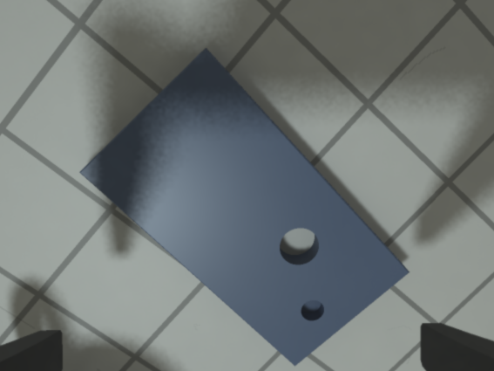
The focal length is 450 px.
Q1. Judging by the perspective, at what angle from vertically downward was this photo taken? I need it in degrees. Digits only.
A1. 16

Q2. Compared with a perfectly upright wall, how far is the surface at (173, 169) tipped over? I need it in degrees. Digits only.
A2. 90

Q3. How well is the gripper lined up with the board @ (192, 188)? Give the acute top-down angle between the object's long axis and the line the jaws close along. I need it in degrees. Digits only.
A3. 47

